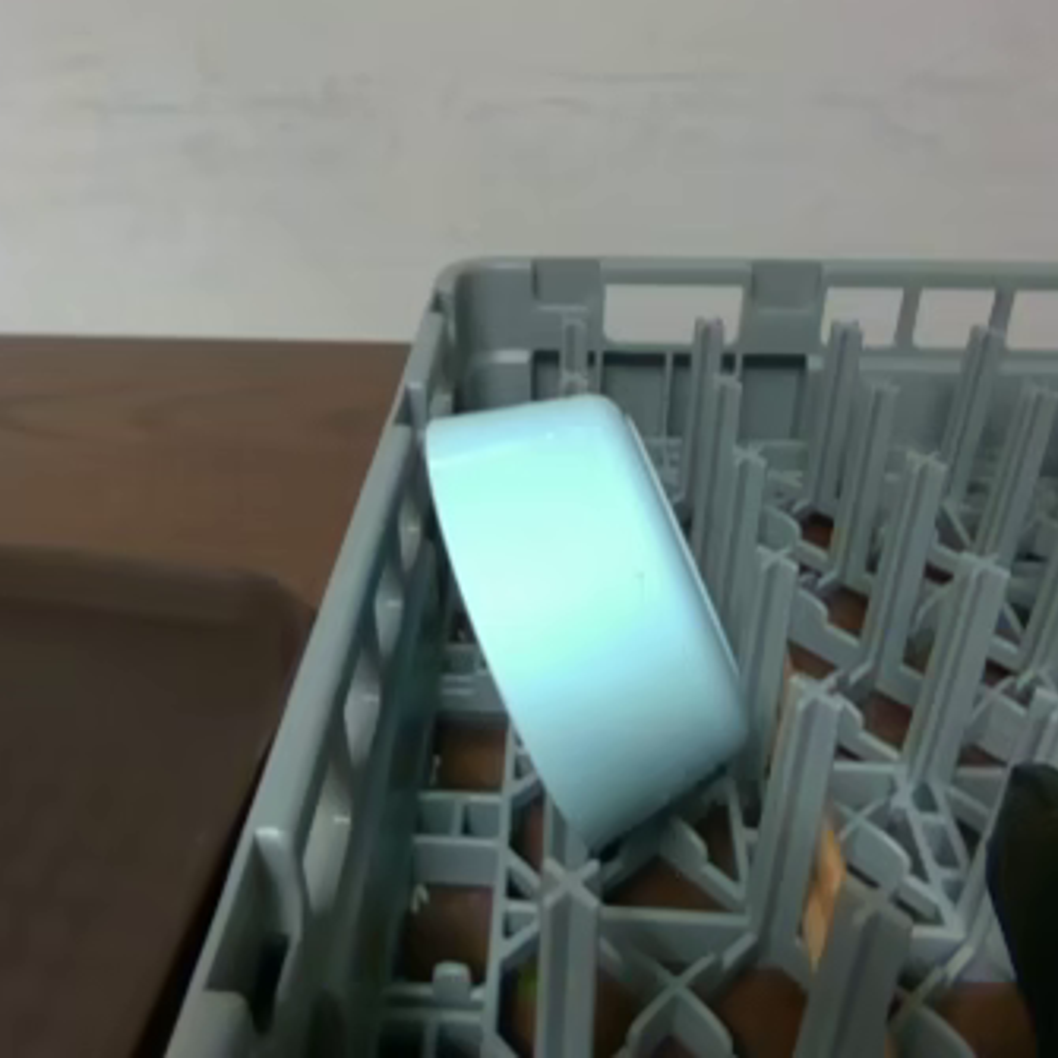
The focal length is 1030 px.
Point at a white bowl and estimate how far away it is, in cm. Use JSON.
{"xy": [589, 604], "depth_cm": 22.1}
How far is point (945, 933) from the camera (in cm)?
25.5
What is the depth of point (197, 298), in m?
0.63
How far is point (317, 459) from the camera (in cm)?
50.7
